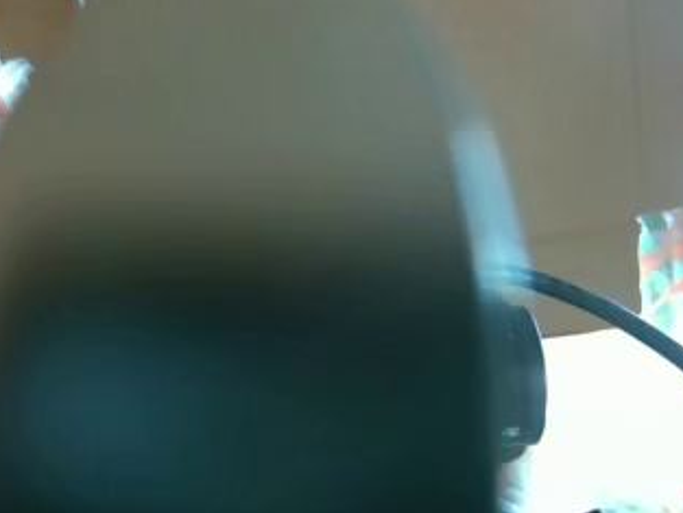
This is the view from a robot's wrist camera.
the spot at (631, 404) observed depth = 2718 mm
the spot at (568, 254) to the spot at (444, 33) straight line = 336 mm
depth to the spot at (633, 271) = 993 mm
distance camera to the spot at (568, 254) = 982 mm
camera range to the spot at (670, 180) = 952 mm
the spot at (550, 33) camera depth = 888 mm
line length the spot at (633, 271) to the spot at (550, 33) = 337 mm
